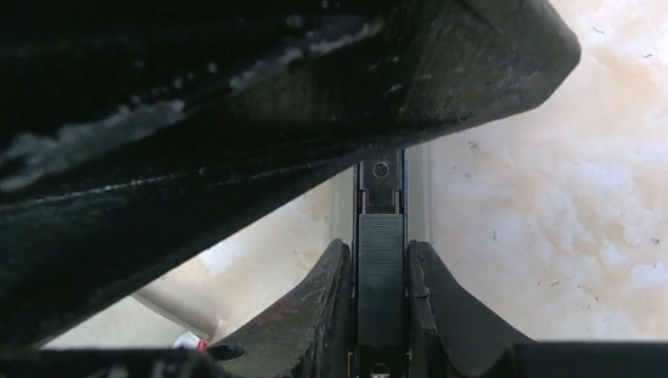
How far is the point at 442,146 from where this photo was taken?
0.584 ft

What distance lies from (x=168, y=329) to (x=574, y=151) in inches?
5.78

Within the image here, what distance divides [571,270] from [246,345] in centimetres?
12.8

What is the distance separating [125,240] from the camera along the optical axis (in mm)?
68

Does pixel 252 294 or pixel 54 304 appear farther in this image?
pixel 252 294

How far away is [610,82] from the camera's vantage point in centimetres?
17.4

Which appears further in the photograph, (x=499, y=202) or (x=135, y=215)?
(x=499, y=202)

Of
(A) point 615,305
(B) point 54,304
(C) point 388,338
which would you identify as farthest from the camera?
(A) point 615,305

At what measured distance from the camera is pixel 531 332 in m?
0.17

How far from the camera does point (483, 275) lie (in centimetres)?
16.9

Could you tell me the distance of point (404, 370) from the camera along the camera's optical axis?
13.5cm

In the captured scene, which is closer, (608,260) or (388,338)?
(388,338)

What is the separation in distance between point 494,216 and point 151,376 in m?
0.15

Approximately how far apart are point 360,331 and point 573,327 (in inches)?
3.00

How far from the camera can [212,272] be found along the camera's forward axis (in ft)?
0.59

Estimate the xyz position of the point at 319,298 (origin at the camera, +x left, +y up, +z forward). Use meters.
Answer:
(0.002, -0.020, 0.097)

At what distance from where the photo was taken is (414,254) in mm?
123

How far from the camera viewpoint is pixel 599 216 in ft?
0.55

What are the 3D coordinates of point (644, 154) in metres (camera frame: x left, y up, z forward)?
(-0.107, 0.012, 0.168)

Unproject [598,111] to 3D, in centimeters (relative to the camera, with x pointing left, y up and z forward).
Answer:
(-9.2, 2.7, 17.3)

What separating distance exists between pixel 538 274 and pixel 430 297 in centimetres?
8.7

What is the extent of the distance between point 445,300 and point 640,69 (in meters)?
0.14

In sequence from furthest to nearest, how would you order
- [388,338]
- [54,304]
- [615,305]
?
[615,305]
[388,338]
[54,304]
